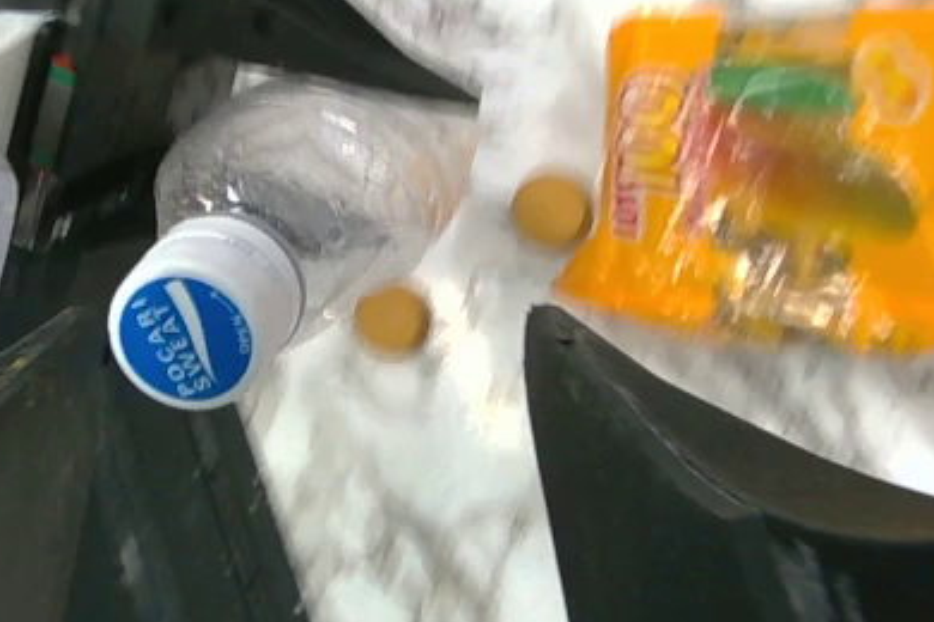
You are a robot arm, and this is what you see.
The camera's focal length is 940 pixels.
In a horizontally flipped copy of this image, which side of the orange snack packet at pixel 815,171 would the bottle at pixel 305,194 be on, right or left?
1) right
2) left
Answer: 1)
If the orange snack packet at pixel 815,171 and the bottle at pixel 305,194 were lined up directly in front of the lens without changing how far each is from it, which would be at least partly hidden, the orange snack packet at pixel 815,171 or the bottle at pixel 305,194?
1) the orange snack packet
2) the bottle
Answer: 1)
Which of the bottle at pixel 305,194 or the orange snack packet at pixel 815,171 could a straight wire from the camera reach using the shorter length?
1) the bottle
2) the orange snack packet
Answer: 1)
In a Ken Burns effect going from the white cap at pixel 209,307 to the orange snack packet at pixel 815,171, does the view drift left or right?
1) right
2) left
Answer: 1)
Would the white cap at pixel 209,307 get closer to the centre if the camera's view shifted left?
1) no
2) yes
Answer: 2)
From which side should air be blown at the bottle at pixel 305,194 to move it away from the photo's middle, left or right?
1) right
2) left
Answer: 1)
